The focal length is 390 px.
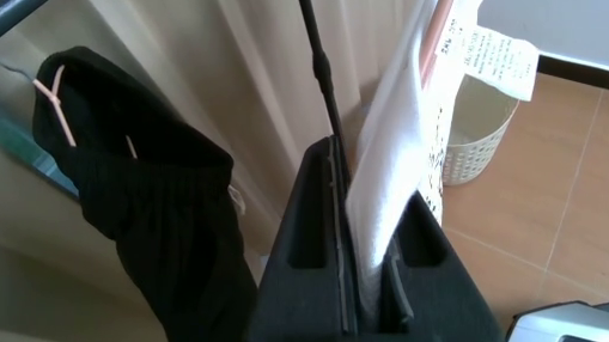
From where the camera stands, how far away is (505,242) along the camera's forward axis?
49.06 inches

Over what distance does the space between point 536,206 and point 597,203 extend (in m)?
0.185

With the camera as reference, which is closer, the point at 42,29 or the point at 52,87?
the point at 52,87

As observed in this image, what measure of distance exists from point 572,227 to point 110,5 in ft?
4.539

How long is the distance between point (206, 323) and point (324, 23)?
88.2 cm

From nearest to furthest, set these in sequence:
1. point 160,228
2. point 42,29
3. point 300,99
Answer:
point 160,228, point 42,29, point 300,99

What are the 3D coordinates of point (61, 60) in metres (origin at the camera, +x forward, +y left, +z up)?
(0.411, 0.253, 0.115)

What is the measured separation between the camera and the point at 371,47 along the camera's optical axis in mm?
1329

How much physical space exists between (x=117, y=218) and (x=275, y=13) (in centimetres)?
69.8

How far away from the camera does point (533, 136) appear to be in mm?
1410

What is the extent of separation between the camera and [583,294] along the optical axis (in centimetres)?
110.9

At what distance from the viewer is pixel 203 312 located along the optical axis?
0.355m

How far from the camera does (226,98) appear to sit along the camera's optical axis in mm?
919

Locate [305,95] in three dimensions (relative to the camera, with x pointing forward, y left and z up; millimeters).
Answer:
(1175, -4, 230)

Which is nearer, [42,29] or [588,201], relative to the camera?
[42,29]

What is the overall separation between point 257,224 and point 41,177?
75.1 cm

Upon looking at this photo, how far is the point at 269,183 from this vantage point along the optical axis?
4.100 ft

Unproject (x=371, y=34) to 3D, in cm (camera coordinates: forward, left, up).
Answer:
(129.1, -22.5, 46.0)

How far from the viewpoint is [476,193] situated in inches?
53.46

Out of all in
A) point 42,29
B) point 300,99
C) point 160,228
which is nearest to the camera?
point 160,228

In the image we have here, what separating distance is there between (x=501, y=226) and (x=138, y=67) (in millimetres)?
1180

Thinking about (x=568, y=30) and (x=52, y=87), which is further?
(x=568, y=30)

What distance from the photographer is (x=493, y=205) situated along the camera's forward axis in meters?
1.321
